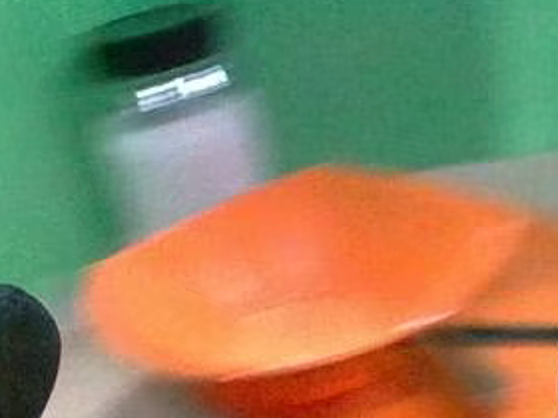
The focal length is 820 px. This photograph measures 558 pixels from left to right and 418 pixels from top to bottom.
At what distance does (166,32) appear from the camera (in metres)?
0.486

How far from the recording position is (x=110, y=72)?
49.2 centimetres

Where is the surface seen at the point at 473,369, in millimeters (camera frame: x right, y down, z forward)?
(86, 72, 362)

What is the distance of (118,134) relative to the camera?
0.507m

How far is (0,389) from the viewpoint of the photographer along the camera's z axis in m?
0.082

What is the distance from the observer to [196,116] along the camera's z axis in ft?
1.674

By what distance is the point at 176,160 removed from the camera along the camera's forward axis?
50.9 cm

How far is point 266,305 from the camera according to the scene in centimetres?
42.5

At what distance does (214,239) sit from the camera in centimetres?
43.4

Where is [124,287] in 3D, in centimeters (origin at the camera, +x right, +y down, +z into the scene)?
(-7.5, 3.8, 38.6)

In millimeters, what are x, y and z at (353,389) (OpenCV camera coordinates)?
(33, 80, 357)

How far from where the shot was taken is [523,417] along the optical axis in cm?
32.6
